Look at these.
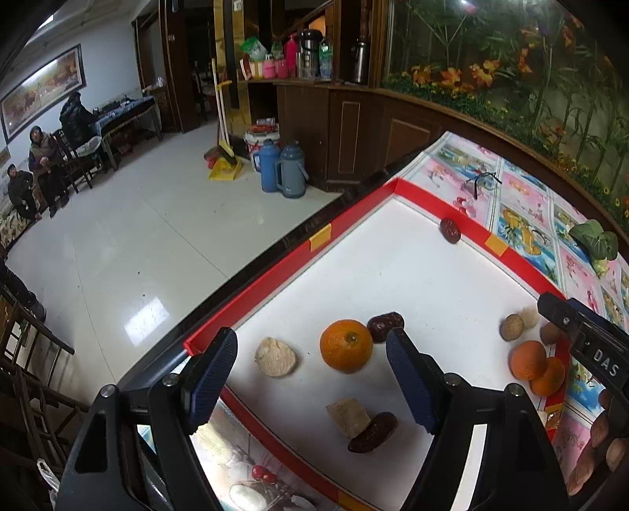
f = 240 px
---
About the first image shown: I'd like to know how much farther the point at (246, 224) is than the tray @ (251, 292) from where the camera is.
My estimate is 1.28 m.
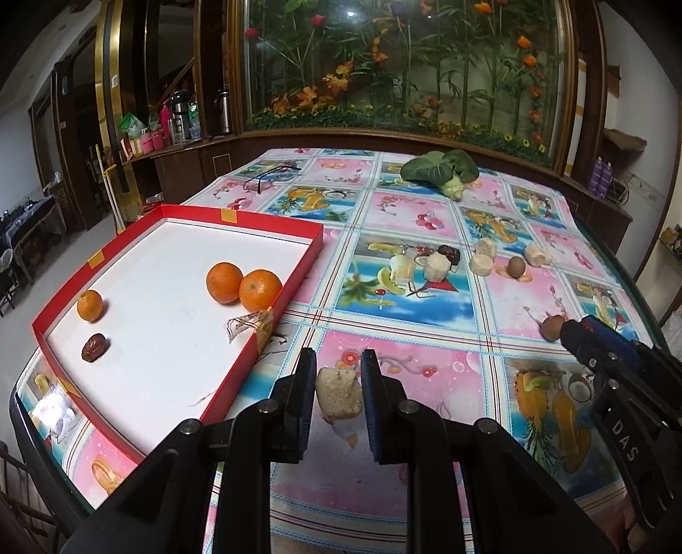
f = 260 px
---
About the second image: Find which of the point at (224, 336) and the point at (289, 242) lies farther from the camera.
The point at (289, 242) is the more distant one.
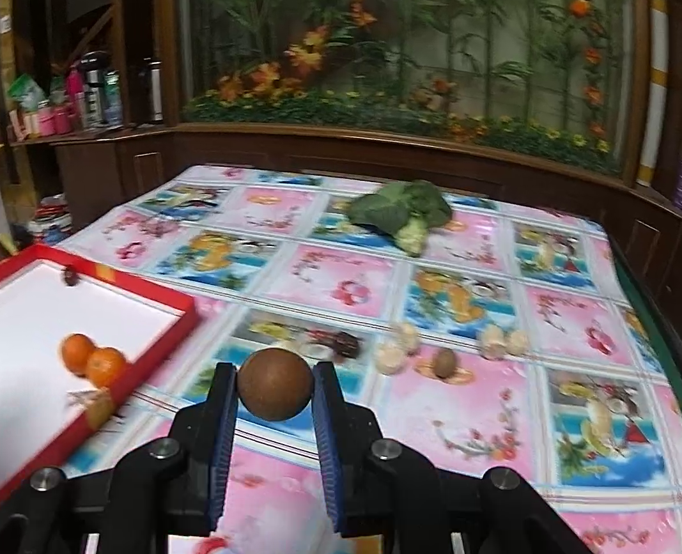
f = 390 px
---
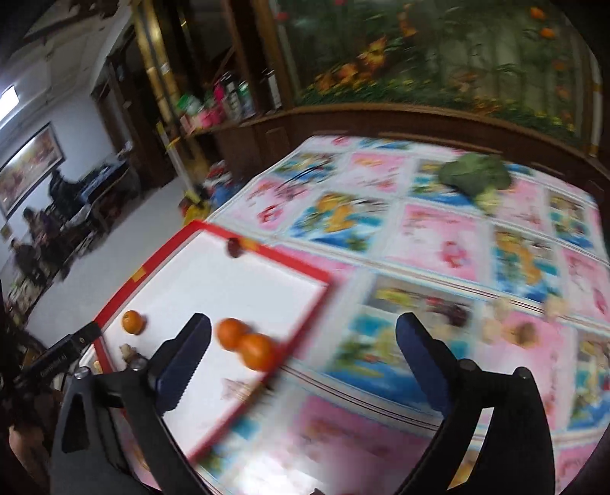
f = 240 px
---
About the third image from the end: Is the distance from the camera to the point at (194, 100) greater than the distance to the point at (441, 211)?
Yes
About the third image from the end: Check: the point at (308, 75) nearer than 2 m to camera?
Yes
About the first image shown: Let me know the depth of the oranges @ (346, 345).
About 0.13 m from the camera.
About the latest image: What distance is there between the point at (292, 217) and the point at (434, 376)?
It's about 0.33 m.
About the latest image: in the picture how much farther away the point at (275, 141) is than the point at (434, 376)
1.31 m more distance.
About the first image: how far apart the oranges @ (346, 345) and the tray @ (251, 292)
Around 0.07 m, point to point.
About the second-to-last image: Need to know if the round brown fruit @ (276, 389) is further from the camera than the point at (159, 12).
No
